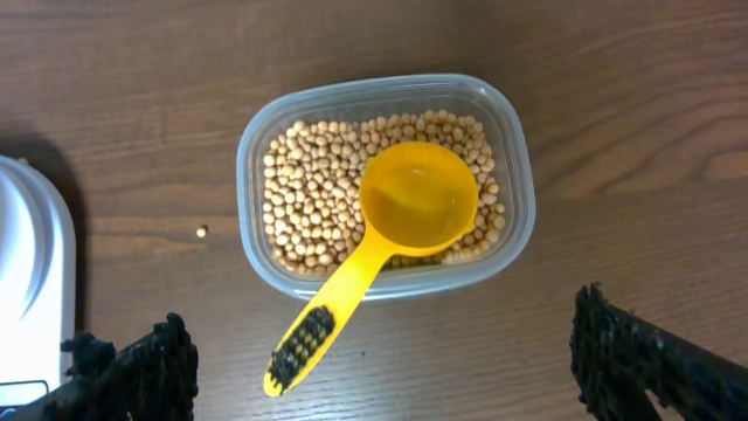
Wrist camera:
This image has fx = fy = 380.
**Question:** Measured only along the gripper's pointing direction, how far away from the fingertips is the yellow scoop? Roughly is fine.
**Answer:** 134 mm.

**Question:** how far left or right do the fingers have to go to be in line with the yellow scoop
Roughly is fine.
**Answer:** Right by 27 mm.

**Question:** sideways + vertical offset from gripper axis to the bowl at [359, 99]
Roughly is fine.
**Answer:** Left by 7 mm / up by 37 mm.

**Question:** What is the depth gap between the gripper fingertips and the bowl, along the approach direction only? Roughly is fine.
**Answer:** 157 mm.

